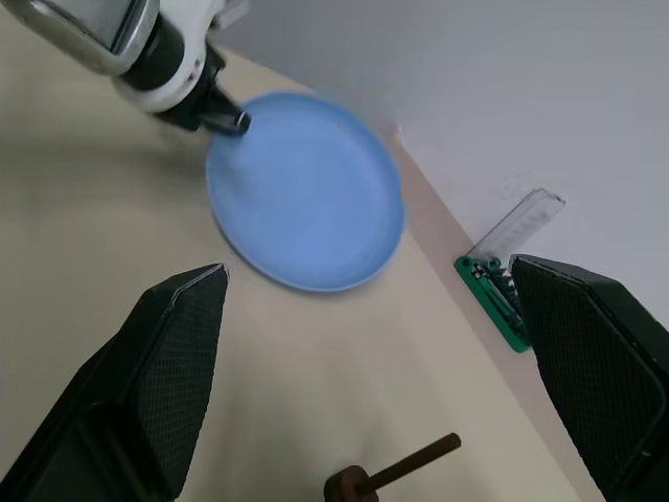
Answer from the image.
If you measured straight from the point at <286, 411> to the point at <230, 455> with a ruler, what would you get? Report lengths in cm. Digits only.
4.9
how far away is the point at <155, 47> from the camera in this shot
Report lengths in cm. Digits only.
22.4
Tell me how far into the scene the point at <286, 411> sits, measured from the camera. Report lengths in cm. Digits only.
27.0
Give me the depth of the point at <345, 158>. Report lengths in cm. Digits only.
43.4
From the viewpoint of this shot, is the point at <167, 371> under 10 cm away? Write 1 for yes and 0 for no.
1
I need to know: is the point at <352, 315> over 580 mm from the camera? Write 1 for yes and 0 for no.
0
